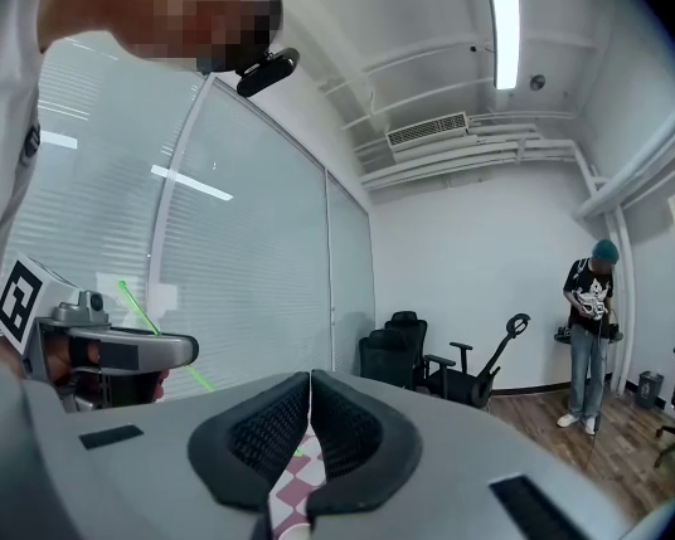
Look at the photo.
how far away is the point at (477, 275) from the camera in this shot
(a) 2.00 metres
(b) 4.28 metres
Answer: (a)
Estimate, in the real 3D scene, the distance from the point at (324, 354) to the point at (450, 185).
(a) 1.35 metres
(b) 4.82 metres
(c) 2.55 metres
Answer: (c)
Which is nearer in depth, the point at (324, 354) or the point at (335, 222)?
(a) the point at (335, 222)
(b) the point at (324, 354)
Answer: (b)
